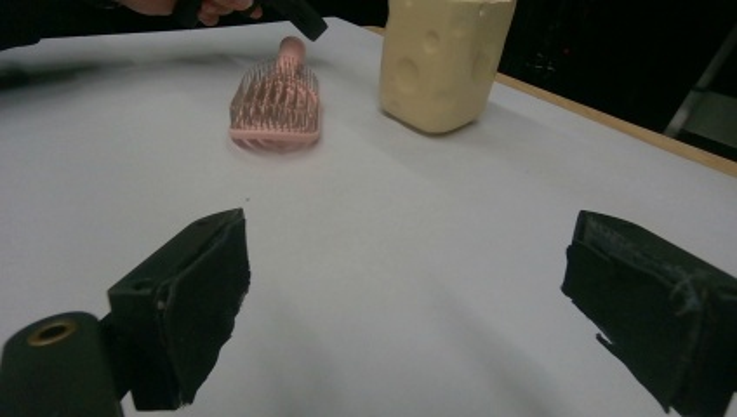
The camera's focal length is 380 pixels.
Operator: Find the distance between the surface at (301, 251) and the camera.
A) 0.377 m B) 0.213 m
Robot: B
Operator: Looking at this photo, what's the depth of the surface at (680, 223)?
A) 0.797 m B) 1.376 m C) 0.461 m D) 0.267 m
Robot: D
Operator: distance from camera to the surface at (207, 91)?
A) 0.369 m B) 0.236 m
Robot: A
